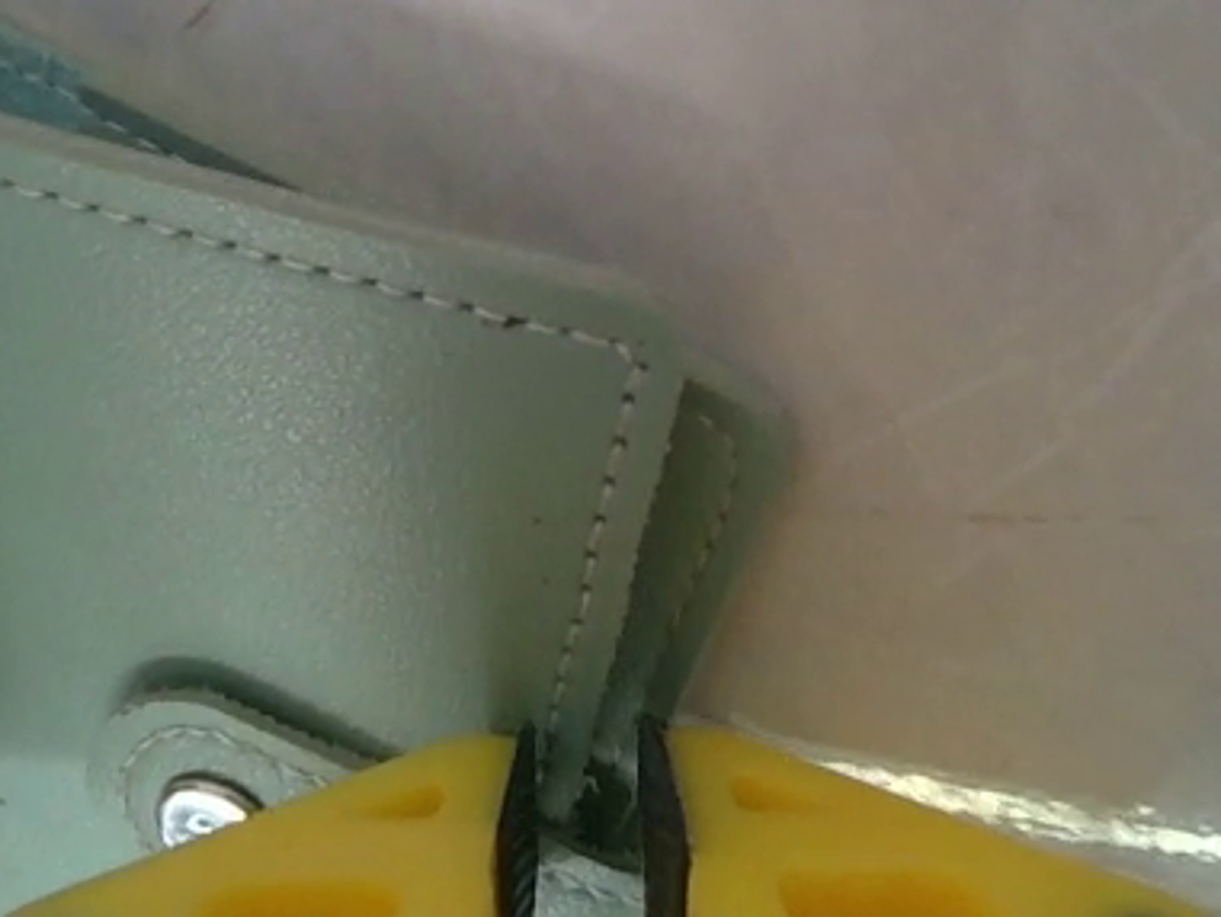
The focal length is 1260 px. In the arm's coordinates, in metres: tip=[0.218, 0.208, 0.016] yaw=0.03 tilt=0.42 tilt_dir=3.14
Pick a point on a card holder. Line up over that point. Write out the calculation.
Card holder: pixel (200, 412)
Going straight down, the gripper lands at: (588, 794)
Error right in the image ≈ -0.025 m
Error up in the image ≈ 0.030 m
Image right, in the arm's axes = (cos(yaw), sin(yaw)) = (cos(0.03), sin(0.03)) = (1.000, 0.030)
Image up, in the arm's axes = (-sin(yaw), cos(yaw)) = (-0.030, 1.000)
Move = error right × image right + error up × image up = -0.025 × (1.000, 0.030) + 0.030 × (-0.030, 1.000) = (-0.026, 0.029) m
Goal = tip + move = (0.218, 0.208) + (-0.026, 0.029) = (0.192, 0.237) m
Length of the move = √((-0.026)² + 0.029²) = 0.039 m
Already lined up (within 0.02 m)? 0.039 ≥ 0.02, so no
